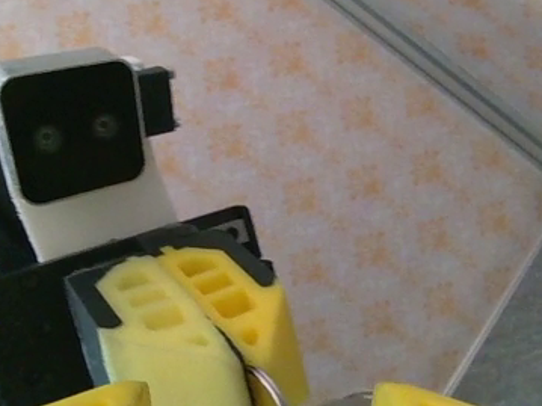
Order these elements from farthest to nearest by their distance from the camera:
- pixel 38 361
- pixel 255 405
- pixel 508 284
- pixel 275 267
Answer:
pixel 508 284, pixel 275 267, pixel 38 361, pixel 255 405

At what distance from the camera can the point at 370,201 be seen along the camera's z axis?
2.697 ft

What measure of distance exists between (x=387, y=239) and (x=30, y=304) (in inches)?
27.15

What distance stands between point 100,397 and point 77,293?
3.17 inches

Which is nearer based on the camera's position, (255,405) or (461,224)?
(255,405)

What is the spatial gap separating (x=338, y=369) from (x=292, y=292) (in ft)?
0.407

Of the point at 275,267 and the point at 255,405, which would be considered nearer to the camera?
the point at 255,405

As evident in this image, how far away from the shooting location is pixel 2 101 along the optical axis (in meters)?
0.165

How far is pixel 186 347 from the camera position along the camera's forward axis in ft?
0.437

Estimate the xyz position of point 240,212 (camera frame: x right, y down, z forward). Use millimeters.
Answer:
(-12, 3, 227)

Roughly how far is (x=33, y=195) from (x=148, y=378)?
0.254 feet

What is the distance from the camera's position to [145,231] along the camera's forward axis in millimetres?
199

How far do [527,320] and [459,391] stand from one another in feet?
0.390

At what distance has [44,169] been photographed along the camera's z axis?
0.179m

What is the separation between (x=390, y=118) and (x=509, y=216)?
227 mm

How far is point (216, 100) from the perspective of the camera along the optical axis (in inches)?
31.03

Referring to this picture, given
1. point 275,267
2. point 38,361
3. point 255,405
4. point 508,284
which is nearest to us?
point 255,405

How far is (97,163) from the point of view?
18.7cm

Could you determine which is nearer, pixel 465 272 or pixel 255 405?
pixel 255 405

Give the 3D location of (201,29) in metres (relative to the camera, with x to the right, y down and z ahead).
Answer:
(-0.093, -0.234, 0.786)

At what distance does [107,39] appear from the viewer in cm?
76.5

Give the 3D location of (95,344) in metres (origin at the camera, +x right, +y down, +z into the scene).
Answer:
(-0.044, 0.036, 0.150)

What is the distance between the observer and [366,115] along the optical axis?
82.3cm
